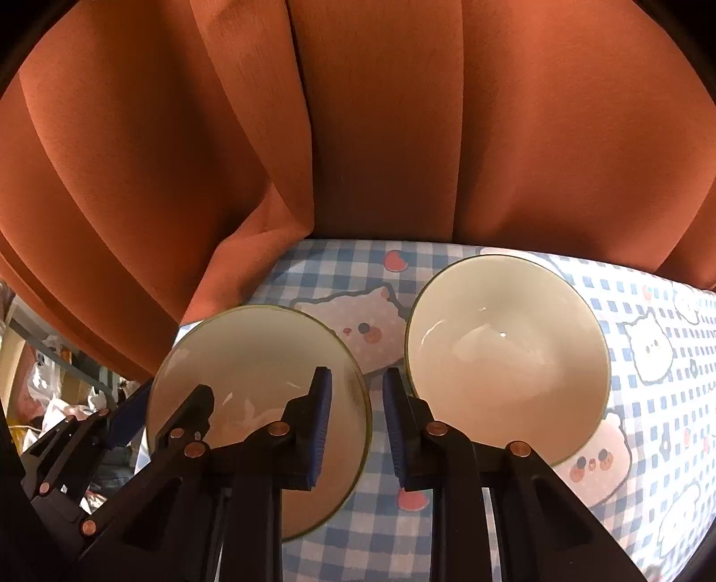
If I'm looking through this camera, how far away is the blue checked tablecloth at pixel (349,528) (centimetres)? Approximately 13.4 centimetres
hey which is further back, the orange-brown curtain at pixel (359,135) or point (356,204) Point (356,204)
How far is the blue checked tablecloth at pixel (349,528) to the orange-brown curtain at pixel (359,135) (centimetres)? Approximately 25.3 centimetres
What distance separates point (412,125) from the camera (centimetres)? Approximately 14.7 centimetres
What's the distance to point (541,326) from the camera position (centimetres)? Approximately 15.0 centimetres
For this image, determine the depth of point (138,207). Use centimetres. Approximately 19.1 centimetres
